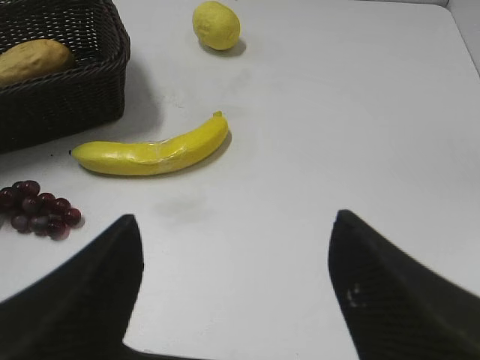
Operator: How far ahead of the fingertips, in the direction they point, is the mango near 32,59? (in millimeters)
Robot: Looks like 376 mm.
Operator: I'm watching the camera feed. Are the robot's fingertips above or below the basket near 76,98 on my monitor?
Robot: In the camera image, the robot's fingertips are below the basket near 76,98.
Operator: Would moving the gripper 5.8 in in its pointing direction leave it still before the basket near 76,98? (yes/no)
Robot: yes
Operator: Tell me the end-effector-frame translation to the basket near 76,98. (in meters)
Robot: Move 0.18 m left, 0.03 m down and 0.33 m forward.
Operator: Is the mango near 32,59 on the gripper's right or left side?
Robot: For the mango near 32,59, it's left.
